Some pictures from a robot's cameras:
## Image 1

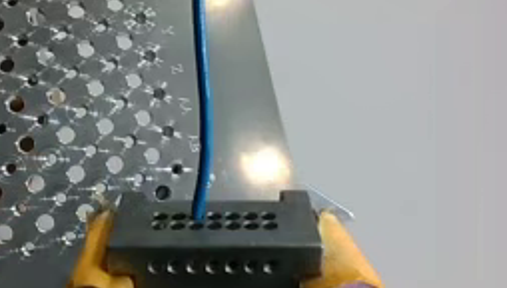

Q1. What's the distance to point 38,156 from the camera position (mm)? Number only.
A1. 288

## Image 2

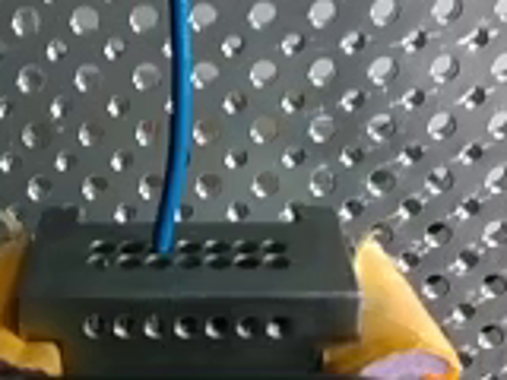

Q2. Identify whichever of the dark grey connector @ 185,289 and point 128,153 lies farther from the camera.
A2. point 128,153

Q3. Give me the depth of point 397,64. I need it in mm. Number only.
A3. 324

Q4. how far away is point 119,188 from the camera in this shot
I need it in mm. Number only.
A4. 335

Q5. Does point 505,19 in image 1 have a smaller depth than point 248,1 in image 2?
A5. No.

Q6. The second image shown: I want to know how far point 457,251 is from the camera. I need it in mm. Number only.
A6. 348

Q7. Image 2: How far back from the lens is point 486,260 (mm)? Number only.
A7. 349

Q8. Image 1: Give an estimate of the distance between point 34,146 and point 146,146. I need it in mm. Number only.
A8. 55

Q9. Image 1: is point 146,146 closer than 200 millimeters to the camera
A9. No.

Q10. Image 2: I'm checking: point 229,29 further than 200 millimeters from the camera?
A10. Yes.

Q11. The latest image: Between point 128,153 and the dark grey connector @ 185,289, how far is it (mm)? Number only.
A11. 220

